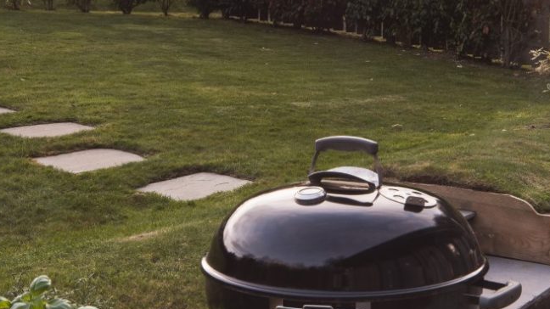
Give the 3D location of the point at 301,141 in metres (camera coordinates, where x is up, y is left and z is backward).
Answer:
(0.11, -0.22, -6.18)

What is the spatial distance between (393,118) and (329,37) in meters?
6.98

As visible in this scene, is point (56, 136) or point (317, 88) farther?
point (317, 88)

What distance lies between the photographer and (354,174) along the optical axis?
1775 millimetres

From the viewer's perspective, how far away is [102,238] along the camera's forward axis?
3.87 m

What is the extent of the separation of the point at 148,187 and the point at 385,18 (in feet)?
28.9

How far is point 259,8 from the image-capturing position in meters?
15.4

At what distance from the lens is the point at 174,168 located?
17.2 feet

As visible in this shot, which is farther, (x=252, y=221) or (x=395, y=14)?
(x=395, y=14)

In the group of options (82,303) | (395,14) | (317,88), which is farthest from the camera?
(395,14)

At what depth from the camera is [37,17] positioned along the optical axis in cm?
1465

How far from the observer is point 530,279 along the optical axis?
340 cm

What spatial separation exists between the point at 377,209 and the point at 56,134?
481 cm

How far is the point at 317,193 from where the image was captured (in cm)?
168

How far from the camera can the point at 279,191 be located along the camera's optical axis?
1.77 meters

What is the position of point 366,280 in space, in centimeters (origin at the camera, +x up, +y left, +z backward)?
(-24, -18, -149)

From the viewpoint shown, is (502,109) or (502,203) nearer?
(502,203)

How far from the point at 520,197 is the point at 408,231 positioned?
2339 millimetres

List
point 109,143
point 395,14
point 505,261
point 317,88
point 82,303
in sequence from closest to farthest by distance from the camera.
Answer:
point 82,303
point 505,261
point 109,143
point 317,88
point 395,14

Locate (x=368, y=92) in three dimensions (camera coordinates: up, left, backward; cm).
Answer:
(72, -109, -884)

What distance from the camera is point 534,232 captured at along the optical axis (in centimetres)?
364

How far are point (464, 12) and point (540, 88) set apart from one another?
2.39 meters

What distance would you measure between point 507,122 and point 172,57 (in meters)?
5.54
